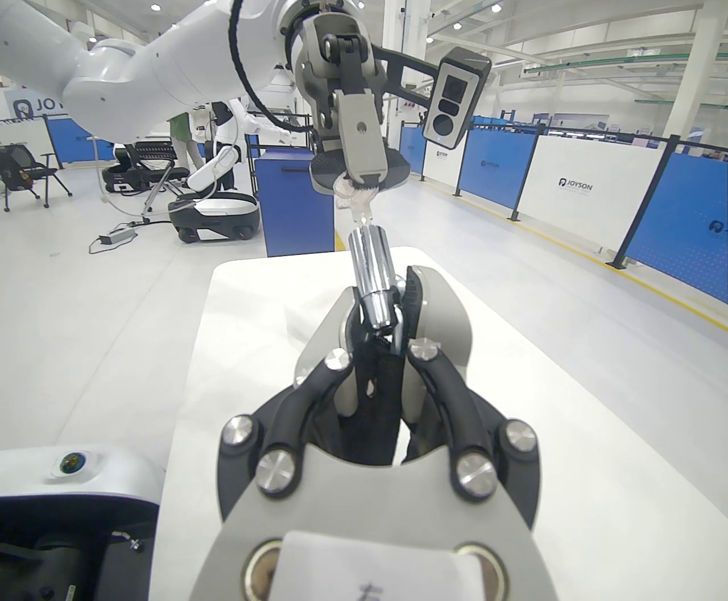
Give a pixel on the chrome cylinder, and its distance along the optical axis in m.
[371, 275], 0.113 m
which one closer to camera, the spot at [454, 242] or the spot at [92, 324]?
spot at [92, 324]
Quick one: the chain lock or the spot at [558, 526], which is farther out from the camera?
Not visible.
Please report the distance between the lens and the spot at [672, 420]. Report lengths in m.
1.145
